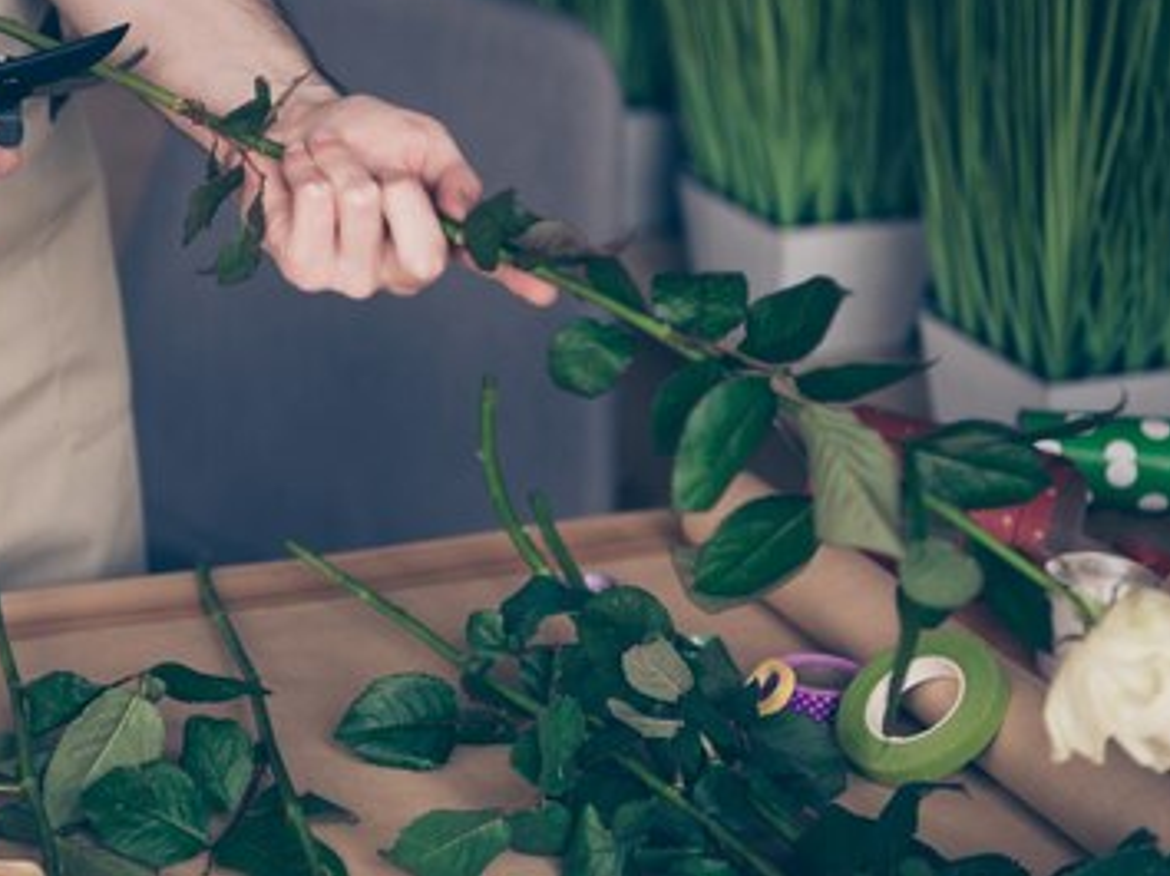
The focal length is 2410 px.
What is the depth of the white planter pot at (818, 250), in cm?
225.4
